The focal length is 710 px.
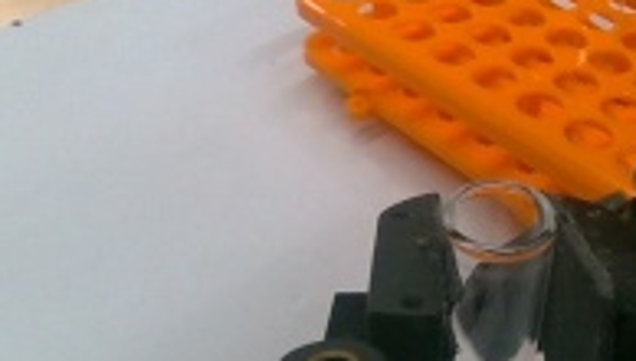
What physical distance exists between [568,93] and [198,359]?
16.7 cm

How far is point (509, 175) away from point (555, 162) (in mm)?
34

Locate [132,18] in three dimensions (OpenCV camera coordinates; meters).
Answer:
(-0.097, -0.086, 0.408)

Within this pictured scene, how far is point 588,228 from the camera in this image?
95mm

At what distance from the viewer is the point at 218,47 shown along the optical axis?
0.383m

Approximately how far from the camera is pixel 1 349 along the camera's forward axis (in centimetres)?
25.4

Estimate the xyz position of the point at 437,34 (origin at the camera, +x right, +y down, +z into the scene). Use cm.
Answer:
(5.0, -6.0, 29.4)

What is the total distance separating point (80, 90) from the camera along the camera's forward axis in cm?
36.2

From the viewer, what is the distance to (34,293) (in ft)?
0.891

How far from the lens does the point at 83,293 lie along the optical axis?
270mm

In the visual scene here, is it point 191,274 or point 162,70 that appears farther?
point 162,70

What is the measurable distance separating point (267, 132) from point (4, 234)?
11.3 cm

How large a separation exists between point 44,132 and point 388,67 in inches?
6.24

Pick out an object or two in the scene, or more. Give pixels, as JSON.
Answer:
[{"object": "clear glass test tube", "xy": [496, 283]}]

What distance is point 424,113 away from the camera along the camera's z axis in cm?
30.3

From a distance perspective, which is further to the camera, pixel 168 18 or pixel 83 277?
pixel 168 18

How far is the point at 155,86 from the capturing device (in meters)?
0.362

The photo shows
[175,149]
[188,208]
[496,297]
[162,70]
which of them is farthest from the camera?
[162,70]
